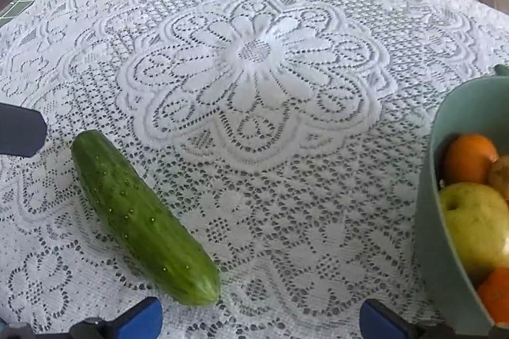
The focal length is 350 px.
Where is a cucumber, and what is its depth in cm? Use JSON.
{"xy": [175, 262], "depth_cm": 18.2}
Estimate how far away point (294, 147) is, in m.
0.25
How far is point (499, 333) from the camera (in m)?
0.07
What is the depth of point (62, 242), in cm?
22.5
